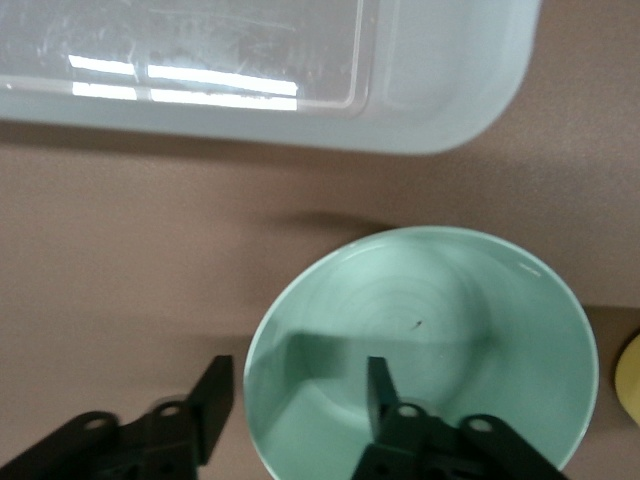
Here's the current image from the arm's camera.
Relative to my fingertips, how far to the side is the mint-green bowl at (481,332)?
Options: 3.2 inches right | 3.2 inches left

3.2 inches right

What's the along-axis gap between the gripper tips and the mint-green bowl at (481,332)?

0.3 inches

